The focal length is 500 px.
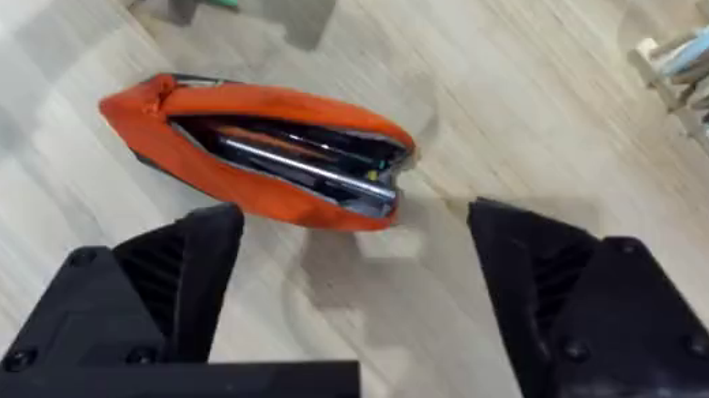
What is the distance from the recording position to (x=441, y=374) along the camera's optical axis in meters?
0.408

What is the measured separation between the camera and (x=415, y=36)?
0.407 m

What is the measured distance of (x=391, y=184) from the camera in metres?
0.385

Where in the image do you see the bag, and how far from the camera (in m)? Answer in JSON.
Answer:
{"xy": [267, 153], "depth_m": 0.371}

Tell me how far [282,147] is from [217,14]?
14.1 centimetres

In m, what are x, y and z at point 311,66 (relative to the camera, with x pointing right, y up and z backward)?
(-0.036, 0.111, -0.412)

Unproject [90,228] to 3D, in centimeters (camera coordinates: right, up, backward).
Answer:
(-22.5, -2.5, -42.6)

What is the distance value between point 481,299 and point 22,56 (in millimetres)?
443

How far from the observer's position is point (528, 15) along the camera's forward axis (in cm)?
40.1

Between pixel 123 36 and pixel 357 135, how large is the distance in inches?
9.51

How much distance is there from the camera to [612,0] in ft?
1.302

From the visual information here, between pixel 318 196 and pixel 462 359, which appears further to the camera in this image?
pixel 462 359

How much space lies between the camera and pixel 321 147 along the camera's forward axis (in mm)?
367

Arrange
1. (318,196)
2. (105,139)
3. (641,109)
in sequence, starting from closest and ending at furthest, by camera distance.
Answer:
(318,196) < (641,109) < (105,139)

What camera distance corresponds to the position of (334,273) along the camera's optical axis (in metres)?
0.413

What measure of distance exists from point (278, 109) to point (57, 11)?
255mm

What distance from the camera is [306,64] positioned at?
41.2cm
